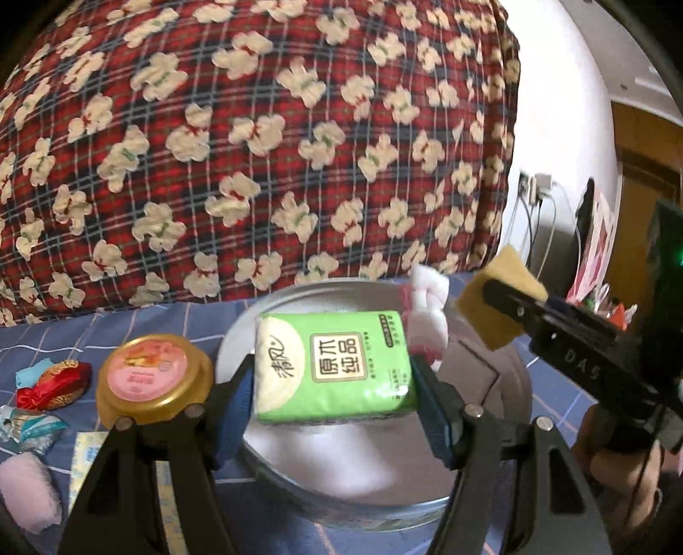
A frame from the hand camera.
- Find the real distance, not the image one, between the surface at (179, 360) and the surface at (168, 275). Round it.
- 20 cm.
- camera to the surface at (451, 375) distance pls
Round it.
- 22 cm.
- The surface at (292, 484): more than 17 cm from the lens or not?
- No.
